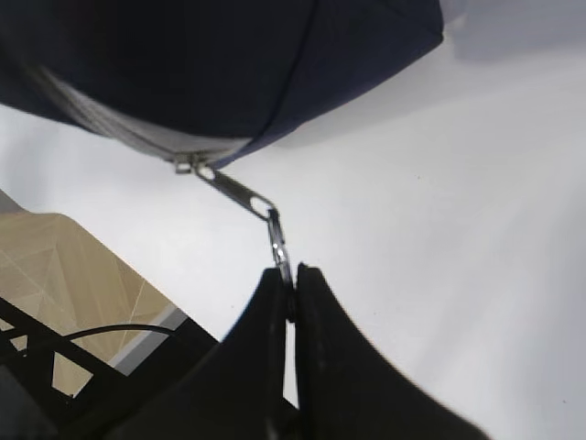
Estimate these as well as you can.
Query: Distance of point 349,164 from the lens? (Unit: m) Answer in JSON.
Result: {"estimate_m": 0.240}
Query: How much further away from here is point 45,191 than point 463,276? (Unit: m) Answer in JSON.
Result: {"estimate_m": 0.133}
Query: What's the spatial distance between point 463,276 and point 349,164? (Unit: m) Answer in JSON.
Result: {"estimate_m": 0.080}
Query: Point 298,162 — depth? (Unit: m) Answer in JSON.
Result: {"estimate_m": 0.253}
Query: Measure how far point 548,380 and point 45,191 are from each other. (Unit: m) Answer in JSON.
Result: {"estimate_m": 0.355}
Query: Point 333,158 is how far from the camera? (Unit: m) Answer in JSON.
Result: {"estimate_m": 0.244}
